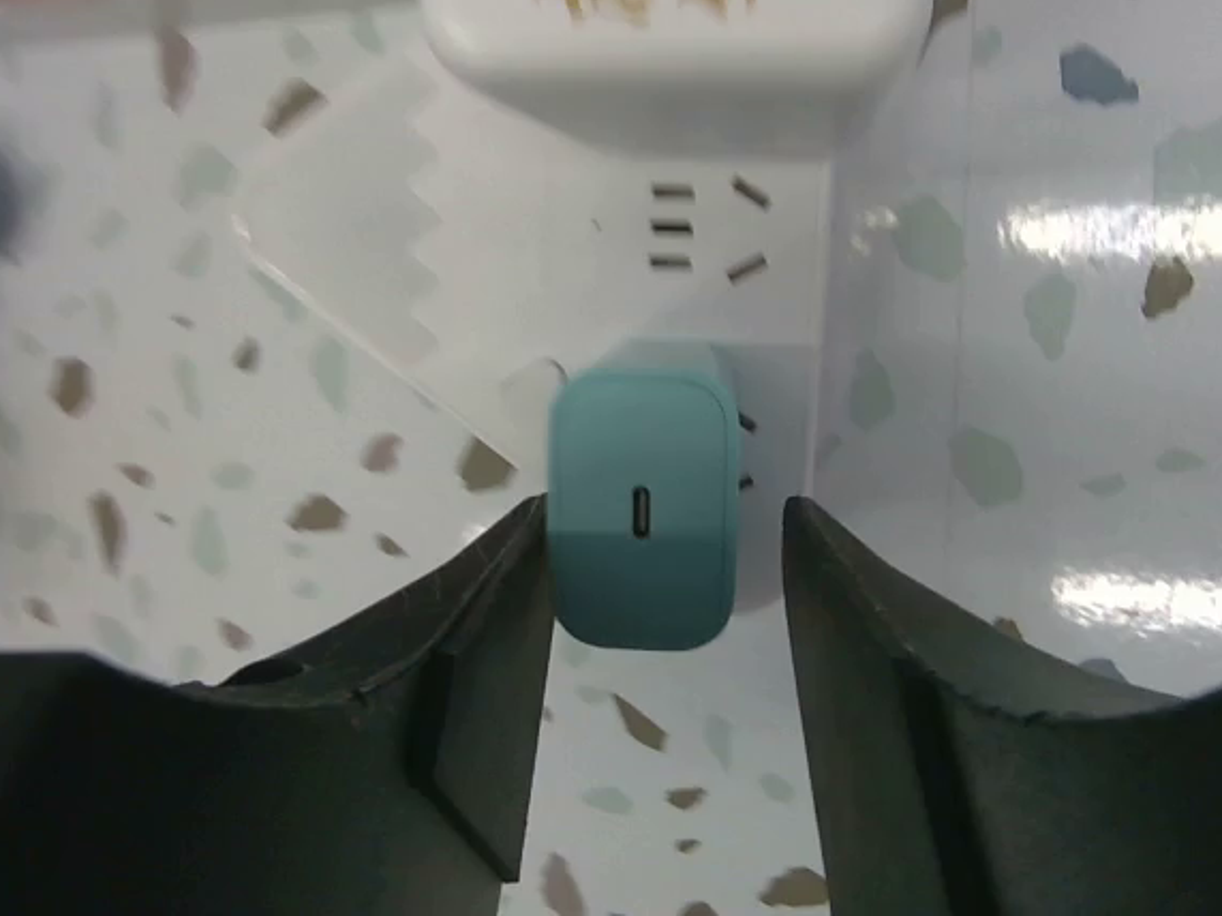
Q: Grasp planning: width of the teal plug @ [643, 508] (millimetres)?
A: Roughly 27 mm.
Q: Estimate the distance from the camera to the white cube adaptor @ [694, 22]. I need it in millimetres.
A: Roughly 87 mm.
Q: What size is the teal plug @ [643, 508] along its longest edge (millimetres)?
A: Roughly 42 mm.
